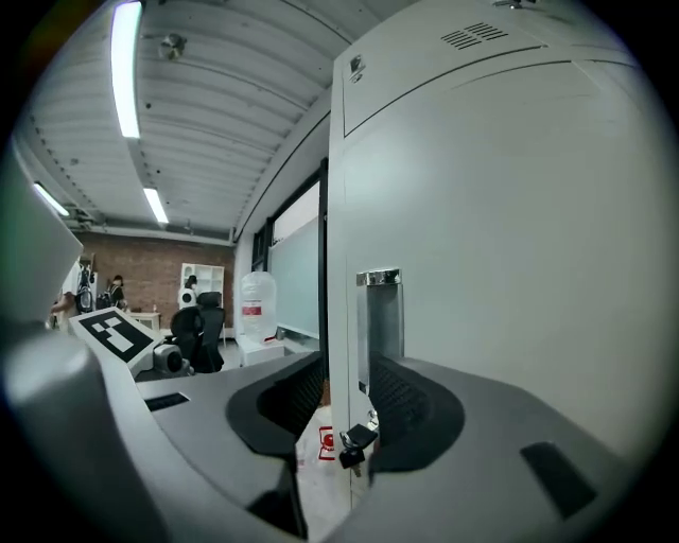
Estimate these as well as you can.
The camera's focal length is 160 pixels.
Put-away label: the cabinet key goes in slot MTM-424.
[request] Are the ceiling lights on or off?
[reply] On
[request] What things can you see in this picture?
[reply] A large pale cabinet, ceiling lights, black office chairs, a big clear water bottle, white shelves, a brick wall, a black-and-white marker and gripper parts
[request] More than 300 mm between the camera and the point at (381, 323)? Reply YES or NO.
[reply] NO
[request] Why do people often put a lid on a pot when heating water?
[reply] A lid traps heat, so the water boils sooner and uses less energy.
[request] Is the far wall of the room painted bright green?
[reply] No, the far wall is reddish-brown brick.
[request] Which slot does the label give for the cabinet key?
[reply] MTM-424
